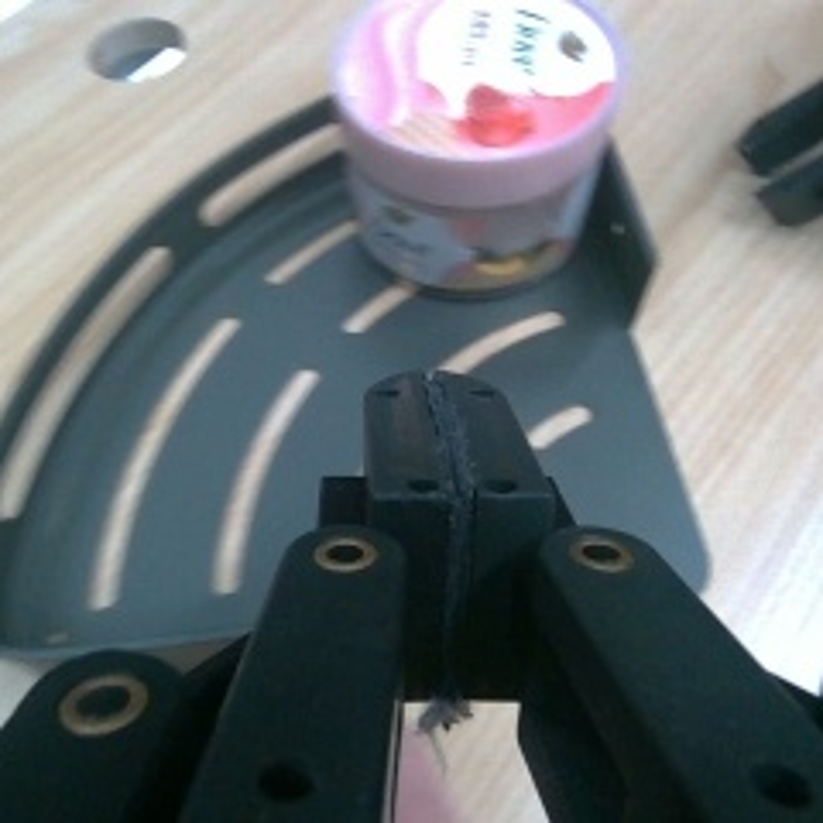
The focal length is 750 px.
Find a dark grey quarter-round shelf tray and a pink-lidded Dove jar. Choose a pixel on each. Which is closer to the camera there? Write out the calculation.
Dark grey quarter-round shelf tray: at (180, 423), depth ≈ 27.0 cm
Pink-lidded Dove jar: at (474, 80), depth ≈ 24.1 cm
Comparison: 24.1 < 27.0
Closer to the camera: pink-lidded Dove jar
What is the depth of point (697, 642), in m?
0.062
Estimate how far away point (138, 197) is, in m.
0.328
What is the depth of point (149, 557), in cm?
24.7
